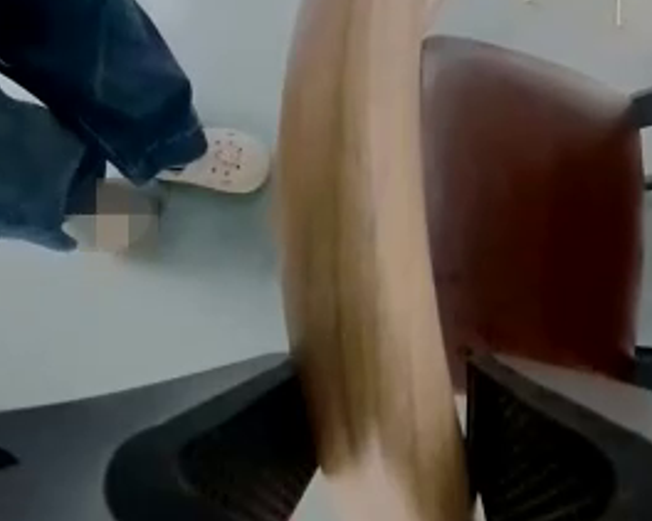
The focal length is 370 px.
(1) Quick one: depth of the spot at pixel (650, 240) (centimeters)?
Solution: 80.2 centimeters
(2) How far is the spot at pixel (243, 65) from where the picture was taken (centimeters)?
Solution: 73.5 centimeters
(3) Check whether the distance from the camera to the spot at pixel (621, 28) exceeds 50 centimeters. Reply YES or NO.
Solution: YES
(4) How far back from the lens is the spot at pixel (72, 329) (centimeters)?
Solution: 74.4 centimeters
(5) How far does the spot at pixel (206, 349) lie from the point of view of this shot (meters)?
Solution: 0.766 meters
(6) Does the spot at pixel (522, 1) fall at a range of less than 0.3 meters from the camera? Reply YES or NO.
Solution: NO
